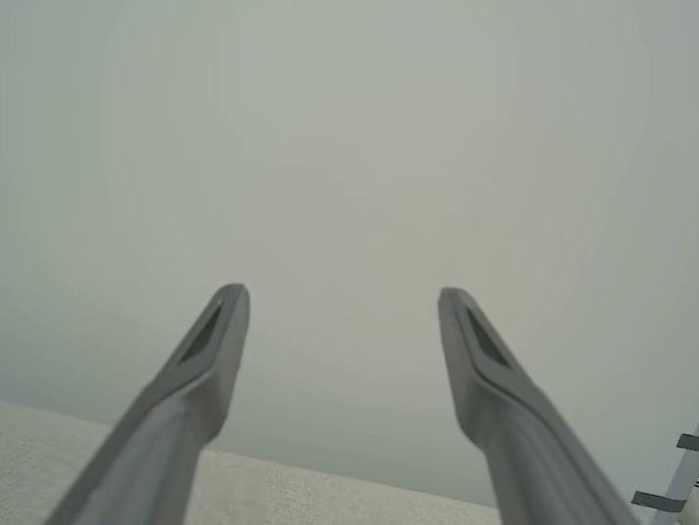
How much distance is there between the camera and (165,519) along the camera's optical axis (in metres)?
0.06

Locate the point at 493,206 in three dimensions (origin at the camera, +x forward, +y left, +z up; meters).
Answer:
(0.548, -0.161, 0.063)

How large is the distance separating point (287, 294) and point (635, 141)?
0.42 metres

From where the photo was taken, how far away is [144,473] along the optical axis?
0.208ft

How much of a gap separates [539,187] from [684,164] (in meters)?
0.15

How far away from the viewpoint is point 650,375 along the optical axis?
0.58 meters

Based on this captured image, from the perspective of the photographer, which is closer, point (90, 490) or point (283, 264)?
point (90, 490)

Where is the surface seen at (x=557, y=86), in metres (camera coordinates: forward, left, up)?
(0.511, -0.219, 0.185)

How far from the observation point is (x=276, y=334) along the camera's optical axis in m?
0.61

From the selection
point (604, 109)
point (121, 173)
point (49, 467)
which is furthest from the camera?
point (121, 173)

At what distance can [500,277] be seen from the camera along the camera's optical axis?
0.57 meters

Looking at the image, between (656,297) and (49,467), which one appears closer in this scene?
(49,467)

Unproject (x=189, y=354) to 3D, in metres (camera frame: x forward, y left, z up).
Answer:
(0.086, 0.029, -0.017)

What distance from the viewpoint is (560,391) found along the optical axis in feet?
1.97

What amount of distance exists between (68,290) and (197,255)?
7.86 inches

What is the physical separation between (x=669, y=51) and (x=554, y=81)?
0.11m

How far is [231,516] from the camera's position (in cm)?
36.2

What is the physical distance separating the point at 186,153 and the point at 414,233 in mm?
288

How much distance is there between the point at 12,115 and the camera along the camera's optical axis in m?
0.58

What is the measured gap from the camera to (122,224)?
1.958 feet

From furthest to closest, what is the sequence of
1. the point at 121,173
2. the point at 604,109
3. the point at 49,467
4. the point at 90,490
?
the point at 121,173
the point at 604,109
the point at 49,467
the point at 90,490

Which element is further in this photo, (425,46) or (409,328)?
(409,328)

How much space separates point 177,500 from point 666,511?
2.545ft
